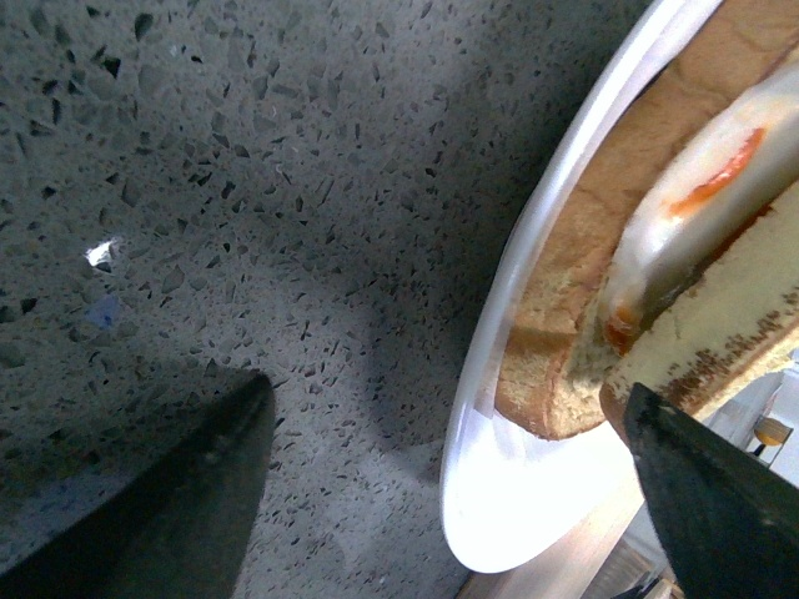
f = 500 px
Input: Against the plate near <517, 489>, is the bread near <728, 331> nearer to or farther from the camera? Reply closer or farther. Return JSON.
Output: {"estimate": "closer"}
Input: Taking the bread as the fixed target, in which direction, right or left, must the plate near <517, 489> travel within the frame? Return JSON.
Output: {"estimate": "right"}
Input: Compared with the plate near <517, 489>, is the bread down or up in the picture? Return JSON.
Output: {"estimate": "up"}
